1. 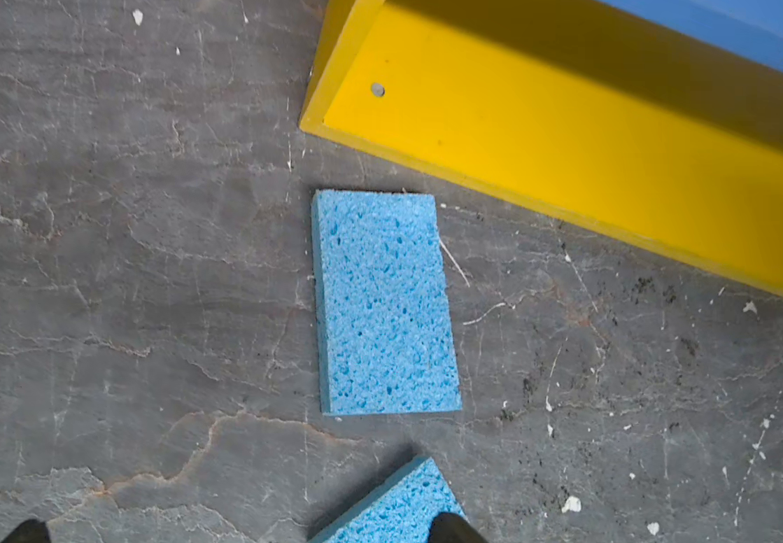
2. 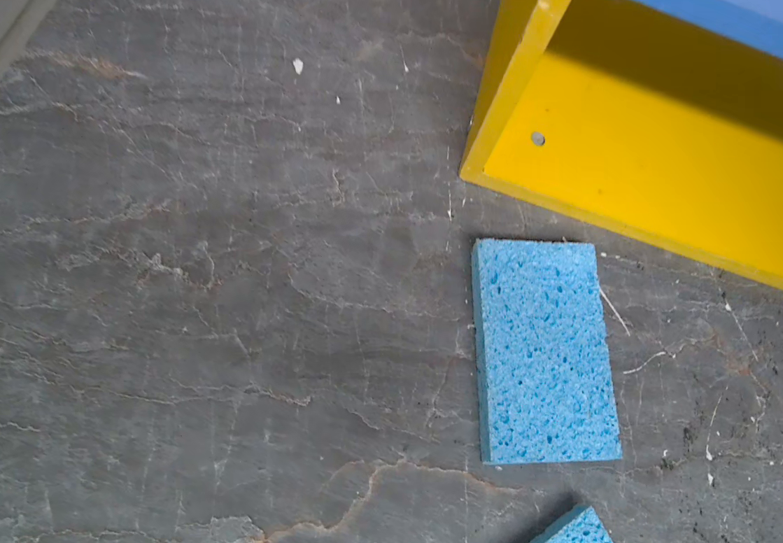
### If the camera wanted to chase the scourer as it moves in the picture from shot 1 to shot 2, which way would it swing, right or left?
right

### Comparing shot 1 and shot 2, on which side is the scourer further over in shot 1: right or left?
left

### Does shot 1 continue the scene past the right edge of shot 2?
yes

